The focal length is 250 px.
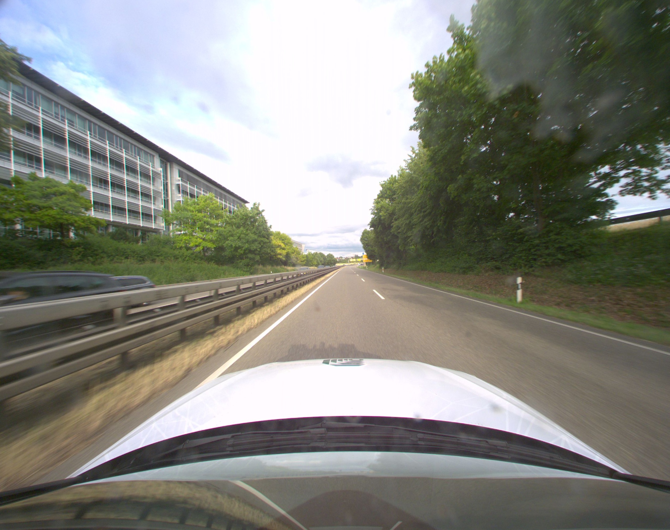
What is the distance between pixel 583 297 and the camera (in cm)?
984

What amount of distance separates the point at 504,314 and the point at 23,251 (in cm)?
3059

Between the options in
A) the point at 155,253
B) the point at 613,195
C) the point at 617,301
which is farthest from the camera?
the point at 155,253

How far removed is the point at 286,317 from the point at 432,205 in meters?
20.3

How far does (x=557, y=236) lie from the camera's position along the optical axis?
12.1 metres

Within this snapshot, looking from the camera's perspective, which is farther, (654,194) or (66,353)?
(654,194)

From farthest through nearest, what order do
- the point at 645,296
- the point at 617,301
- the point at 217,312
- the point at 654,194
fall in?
the point at 654,194
the point at 617,301
the point at 645,296
the point at 217,312

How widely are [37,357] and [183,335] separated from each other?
2.82 m

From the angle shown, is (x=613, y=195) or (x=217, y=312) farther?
(x=613, y=195)

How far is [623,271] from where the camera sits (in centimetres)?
915

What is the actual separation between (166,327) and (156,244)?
3542 cm

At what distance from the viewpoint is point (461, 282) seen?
1951cm

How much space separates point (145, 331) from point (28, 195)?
1046 inches

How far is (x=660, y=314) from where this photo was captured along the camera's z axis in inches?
282

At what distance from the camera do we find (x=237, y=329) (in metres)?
5.96

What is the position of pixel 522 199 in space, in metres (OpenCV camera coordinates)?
(9.48, -3.27, 13.04)

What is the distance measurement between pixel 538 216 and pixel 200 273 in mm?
29755

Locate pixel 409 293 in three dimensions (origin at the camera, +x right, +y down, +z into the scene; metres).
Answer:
(3.56, 1.51, 12.90)

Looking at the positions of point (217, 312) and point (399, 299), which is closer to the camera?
point (217, 312)

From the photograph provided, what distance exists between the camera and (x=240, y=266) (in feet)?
131

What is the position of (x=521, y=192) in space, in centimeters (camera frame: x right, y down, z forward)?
(943, -363, 1300)

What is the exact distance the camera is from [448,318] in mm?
6792

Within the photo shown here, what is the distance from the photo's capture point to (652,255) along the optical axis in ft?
29.4
